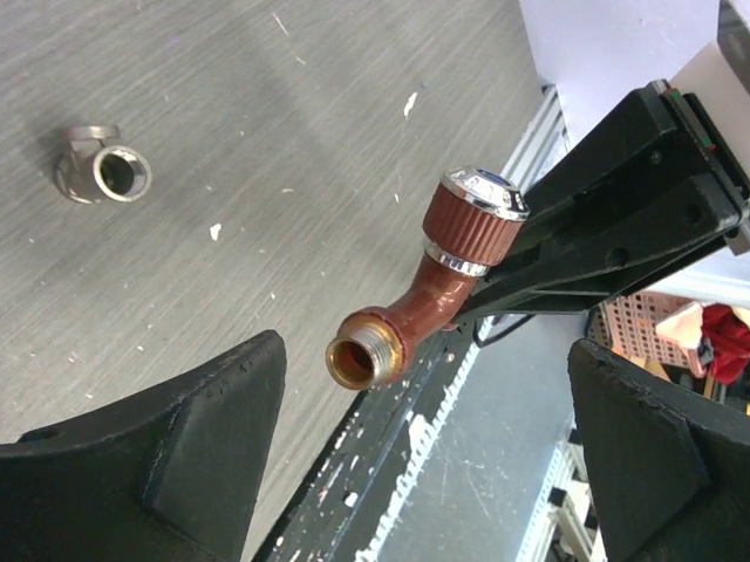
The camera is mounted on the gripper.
Input: Rotate the picture 270 degrees clockwise. Does the reddish-brown faucet end up above or below the silvery tee fitting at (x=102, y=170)? Return JSON.
Output: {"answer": "above"}
Input: If this photo were placed immediately to the left of another photo, would the silvery tee fitting be closer to the join than to this photo's outer edge? Return JSON.
Output: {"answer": "no"}
